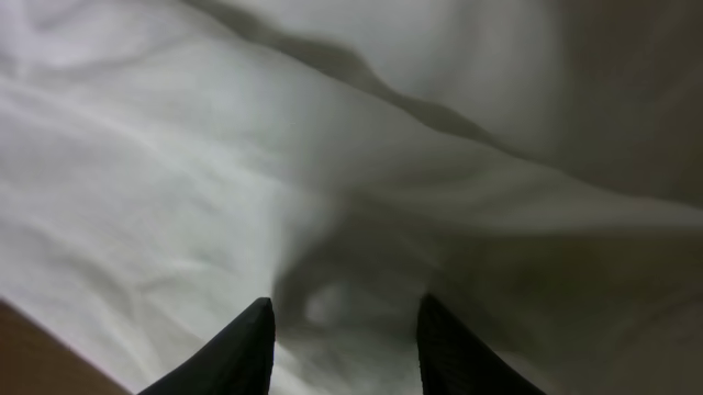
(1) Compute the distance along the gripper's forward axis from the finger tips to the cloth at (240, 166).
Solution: Roughly 2 cm.
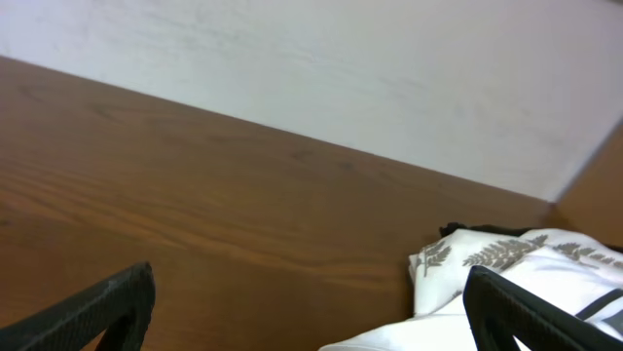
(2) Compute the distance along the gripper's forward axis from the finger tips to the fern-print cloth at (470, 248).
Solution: Roughly 17 cm.
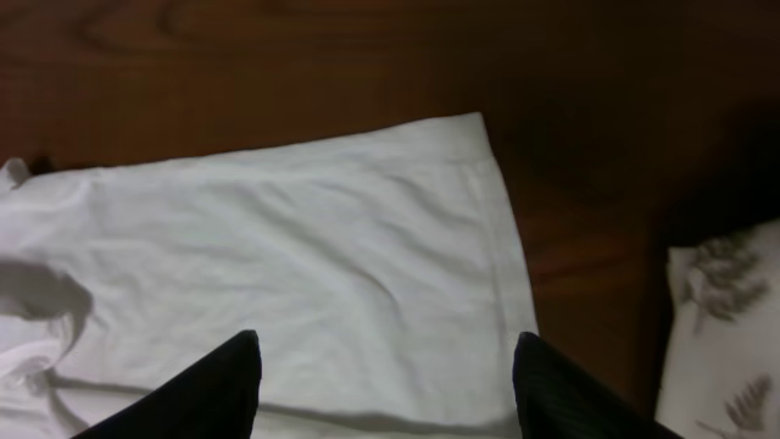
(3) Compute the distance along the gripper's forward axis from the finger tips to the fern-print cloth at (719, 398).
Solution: Roughly 7 cm.
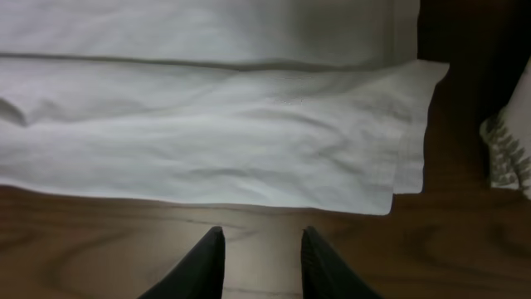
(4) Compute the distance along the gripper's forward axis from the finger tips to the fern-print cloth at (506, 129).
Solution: Roughly 11 cm.
